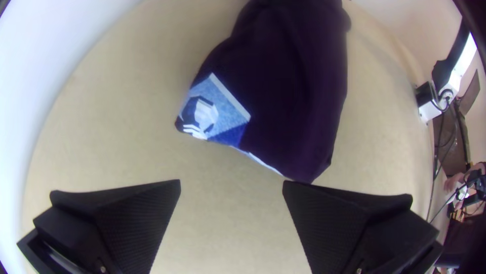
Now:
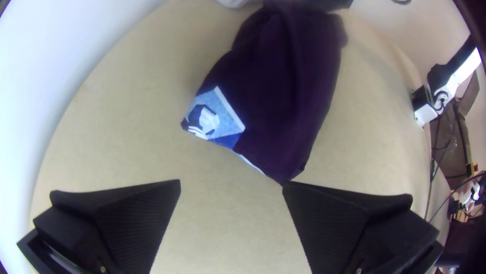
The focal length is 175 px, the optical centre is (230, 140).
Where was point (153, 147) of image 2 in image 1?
[146, 145]
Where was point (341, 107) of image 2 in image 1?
[347, 100]
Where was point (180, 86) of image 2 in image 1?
[174, 78]
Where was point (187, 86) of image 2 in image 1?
[181, 79]
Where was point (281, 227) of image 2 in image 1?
[286, 229]
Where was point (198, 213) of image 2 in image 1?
[195, 217]
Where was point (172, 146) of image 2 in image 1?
[166, 143]
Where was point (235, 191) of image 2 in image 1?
[236, 191]
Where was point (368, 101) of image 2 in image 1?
[374, 94]
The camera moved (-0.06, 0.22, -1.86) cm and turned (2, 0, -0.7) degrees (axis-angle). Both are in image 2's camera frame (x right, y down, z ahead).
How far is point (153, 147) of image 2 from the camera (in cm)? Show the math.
In image 1: (146, 145)
Lens distortion: too large to triangulate
Depth ≈ 20.2 cm
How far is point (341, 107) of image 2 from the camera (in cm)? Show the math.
In image 1: (347, 100)
Lens distortion: too large to triangulate
Depth ≈ 22.5 cm
